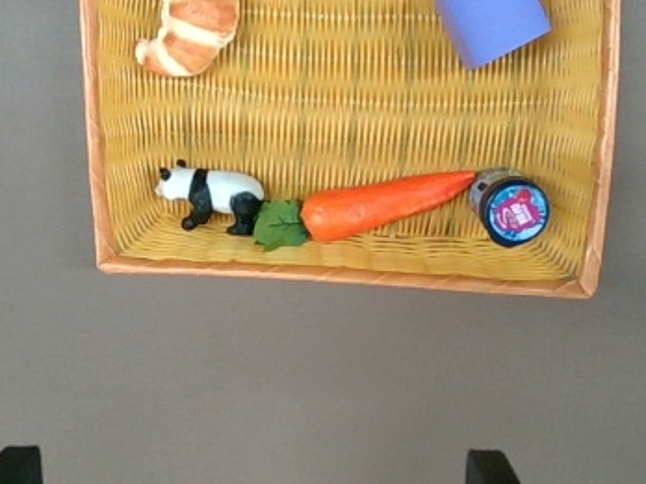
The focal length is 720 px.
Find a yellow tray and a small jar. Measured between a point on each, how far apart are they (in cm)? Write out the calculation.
Yellow tray: at (340, 84), depth ≈ 60.0 cm
Small jar: at (509, 203), depth ≈ 52.0 cm
Offset across the image ≈ 15.5 cm
Depth offset = 60.0 - 52.0 = 8.0 cm
Distance = √(offset across the image² + depth offset²) = √(15.5² + 8.0²) = 17.4 cm
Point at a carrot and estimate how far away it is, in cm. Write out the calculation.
Pixel: (336, 214)
Edge pixels: (301, 220), (459, 194)
Size in pixels = √((459 - 301)² + (220 - 194)²) = 160 px
Physical size ≈ 13.0 cm
Distance from the camera = focal length × physical size / size in pixels = 720 × 13.0 / 160 = 58.5 cm
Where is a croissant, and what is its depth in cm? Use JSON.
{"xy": [201, 4], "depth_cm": 55.2}
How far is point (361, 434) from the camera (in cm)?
65.3
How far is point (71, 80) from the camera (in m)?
0.620
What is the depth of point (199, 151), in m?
0.620
